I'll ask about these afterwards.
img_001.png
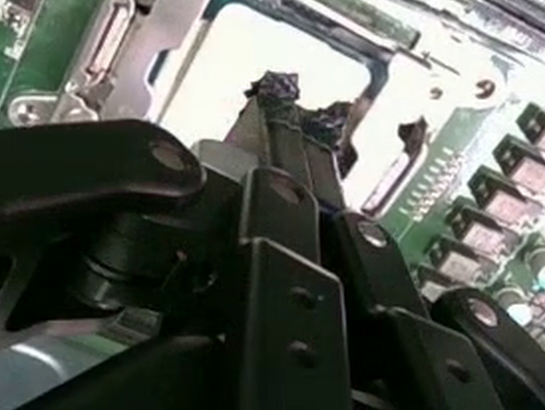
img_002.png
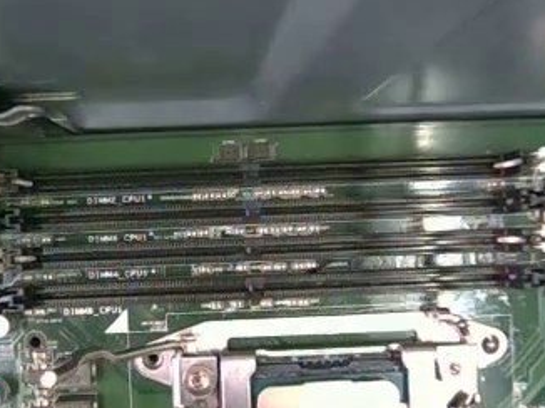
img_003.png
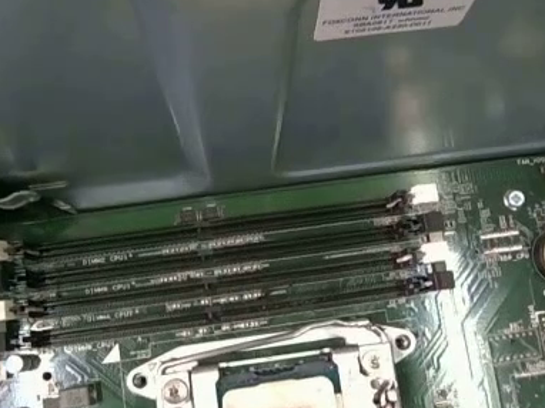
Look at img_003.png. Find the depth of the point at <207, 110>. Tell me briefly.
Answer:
It's roughly 14.4 centimetres from the lens.
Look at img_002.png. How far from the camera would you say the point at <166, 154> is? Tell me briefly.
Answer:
Depth: 18.1 centimetres.
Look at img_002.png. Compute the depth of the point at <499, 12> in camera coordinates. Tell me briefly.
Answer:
Close to 10.9 centimetres.
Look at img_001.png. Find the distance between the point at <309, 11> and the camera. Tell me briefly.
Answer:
Approximately 17.5 centimetres.
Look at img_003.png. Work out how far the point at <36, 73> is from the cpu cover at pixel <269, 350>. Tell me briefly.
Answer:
About 12.1 centimetres apart.
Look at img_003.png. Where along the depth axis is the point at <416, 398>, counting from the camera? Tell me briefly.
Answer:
19.7 centimetres from the camera.
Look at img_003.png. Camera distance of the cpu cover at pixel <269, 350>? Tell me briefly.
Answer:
Estimated at 19.6 centimetres.
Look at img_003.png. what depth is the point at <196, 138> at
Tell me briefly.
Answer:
About 16.2 centimetres.
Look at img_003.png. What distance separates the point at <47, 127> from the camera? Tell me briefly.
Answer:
Looks like 14.3 centimetres.
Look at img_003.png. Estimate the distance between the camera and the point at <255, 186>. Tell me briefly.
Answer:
Close to 21.1 centimetres.
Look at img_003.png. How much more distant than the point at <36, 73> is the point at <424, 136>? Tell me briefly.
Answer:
Around 7.0 centimetres deeper.
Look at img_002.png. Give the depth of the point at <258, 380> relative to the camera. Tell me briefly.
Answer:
I'd estimate 17.8 centimetres.
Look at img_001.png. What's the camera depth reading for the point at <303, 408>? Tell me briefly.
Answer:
About 7.5 centimetres.
